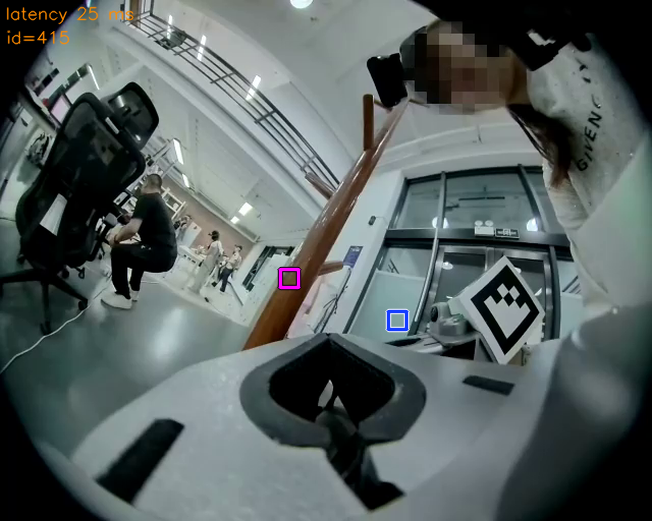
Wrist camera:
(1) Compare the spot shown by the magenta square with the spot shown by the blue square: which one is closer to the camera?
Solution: spot shown by the magenta square
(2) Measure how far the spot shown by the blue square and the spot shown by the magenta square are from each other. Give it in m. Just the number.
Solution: 2.31
